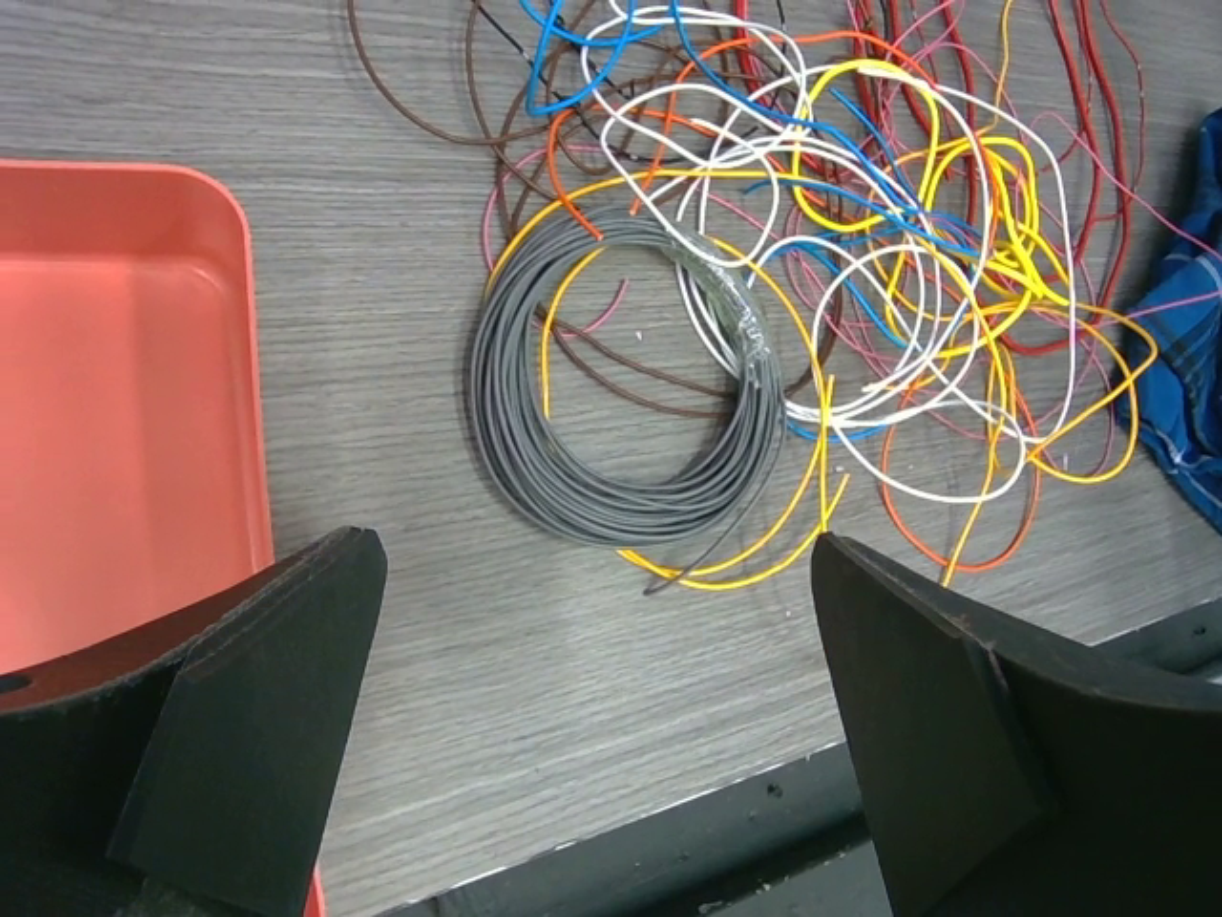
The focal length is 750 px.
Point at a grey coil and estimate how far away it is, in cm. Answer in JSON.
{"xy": [592, 507], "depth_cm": 25.3}
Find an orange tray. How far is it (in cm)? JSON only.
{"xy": [134, 495], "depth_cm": 20.3}
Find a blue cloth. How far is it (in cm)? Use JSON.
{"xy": [1180, 386], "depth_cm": 39.7}
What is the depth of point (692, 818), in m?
0.288
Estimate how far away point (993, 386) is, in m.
0.361
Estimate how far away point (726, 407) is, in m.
0.293
